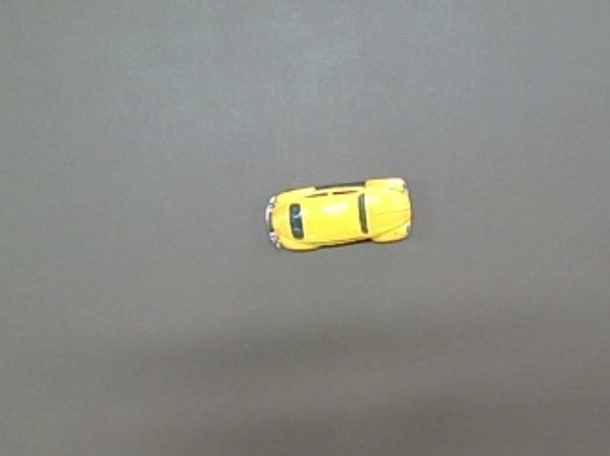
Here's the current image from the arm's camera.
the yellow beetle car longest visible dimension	108 millimeters.
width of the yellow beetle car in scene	44 millimeters.
